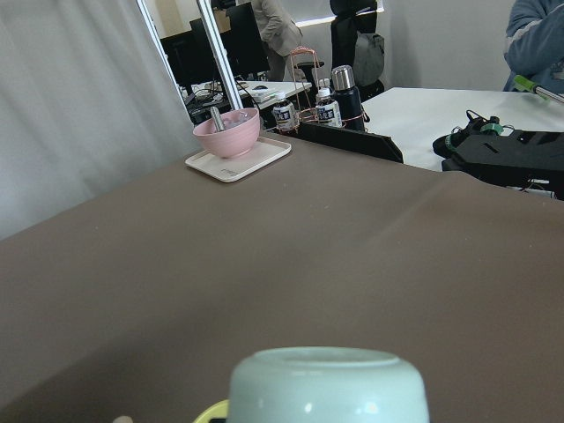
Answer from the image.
### distance camera the spot at pixel [473, 308]
Measure in centimeters.
47.6

### Which is further into the scene, the spot at pixel [175, 256] or the spot at pixel [536, 23]?
spot at pixel [536, 23]

### Depth reading at the spot at pixel [536, 109]? Measure in centimeters.
111.1

### camera to the spot at pixel [341, 85] distance pls
Measure in centimeters.
114.3

### Depth-wise, which is further back, the spot at pixel [58, 355] or the spot at pixel [137, 169]?
spot at pixel [137, 169]

### If I drew a straight line from the spot at pixel [137, 169] to the spot at pixel [536, 109], how long would it be? Measure in centimeters.
151.4

